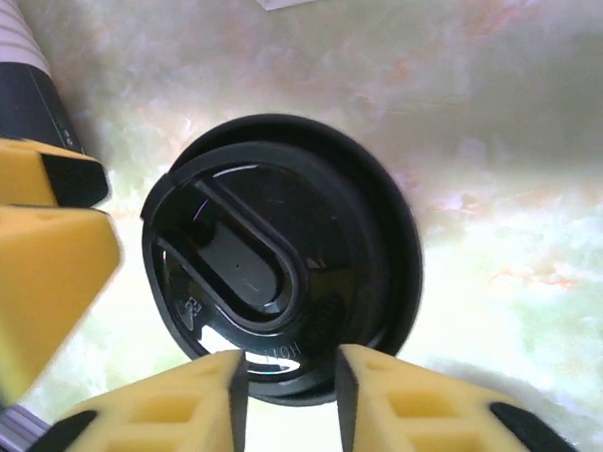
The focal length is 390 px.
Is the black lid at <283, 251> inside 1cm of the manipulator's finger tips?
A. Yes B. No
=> B. No
